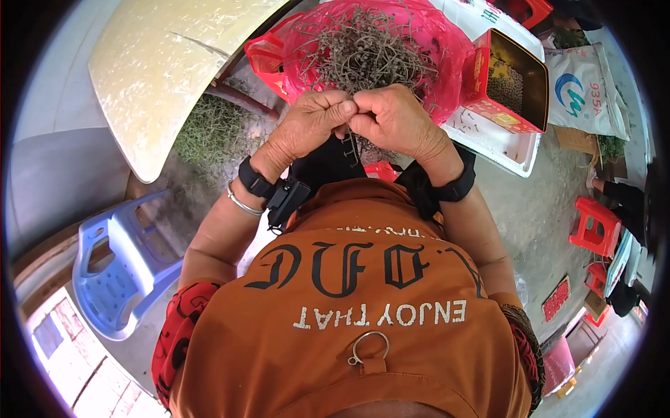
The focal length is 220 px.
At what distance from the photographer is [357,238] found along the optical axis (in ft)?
0.681

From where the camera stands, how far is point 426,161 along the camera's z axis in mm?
222

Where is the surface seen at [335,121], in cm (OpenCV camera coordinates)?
(0.2, -10.3, 22.9)

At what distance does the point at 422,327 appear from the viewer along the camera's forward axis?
14.0cm

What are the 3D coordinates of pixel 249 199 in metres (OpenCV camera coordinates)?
(-0.108, -0.016, 0.261)

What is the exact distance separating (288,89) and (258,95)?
0.605 metres

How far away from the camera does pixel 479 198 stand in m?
0.226

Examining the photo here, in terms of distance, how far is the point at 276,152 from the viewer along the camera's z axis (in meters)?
0.243

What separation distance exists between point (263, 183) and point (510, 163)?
503mm

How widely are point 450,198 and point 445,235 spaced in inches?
2.70

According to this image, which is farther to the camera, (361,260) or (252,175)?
(252,175)

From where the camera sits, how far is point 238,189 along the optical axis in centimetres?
25.6

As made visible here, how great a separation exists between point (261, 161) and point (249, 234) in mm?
107

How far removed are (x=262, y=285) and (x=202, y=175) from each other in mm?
1071

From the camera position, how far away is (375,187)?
0.351 metres

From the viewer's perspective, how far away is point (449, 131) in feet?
1.196

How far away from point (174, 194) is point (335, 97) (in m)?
1.248

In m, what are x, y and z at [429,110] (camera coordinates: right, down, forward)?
(0.176, -0.188, 0.335)

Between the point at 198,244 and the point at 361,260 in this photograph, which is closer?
the point at 361,260

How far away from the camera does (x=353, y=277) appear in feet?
0.591
